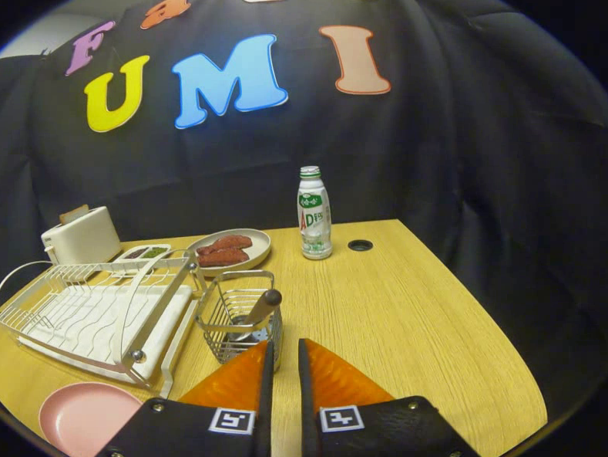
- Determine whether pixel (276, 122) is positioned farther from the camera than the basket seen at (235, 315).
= yes
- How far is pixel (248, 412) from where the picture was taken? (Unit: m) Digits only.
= 0.061
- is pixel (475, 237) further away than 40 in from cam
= no
